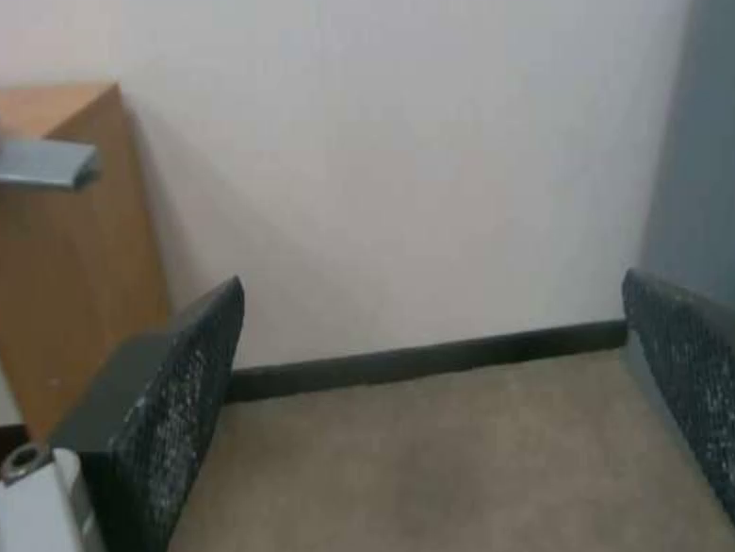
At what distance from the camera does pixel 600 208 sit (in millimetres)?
783

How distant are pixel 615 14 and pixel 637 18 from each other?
37mm

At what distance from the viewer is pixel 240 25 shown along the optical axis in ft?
2.056

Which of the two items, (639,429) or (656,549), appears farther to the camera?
(639,429)

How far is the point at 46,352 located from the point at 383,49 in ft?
1.600

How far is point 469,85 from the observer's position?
0.680 metres

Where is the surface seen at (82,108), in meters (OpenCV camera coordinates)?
(-0.333, -0.146, 0.551)

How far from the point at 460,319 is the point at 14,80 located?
725 millimetres

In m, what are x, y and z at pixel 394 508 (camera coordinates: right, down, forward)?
(0.042, 0.271, 0.708)

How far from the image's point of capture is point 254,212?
2.409ft

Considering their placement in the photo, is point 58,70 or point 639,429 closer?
point 58,70

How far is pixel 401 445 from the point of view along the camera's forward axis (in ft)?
2.588

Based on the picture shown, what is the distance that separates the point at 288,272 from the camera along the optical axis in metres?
0.782

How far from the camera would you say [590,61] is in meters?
0.679

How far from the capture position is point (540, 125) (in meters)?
0.713

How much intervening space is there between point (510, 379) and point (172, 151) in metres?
0.669

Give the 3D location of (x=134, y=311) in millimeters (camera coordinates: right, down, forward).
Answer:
(-325, 38, 654)

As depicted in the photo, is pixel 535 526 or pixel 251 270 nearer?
pixel 535 526

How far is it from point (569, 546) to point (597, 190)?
1.438ft

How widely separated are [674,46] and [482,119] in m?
0.311

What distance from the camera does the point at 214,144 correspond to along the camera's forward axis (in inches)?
27.07
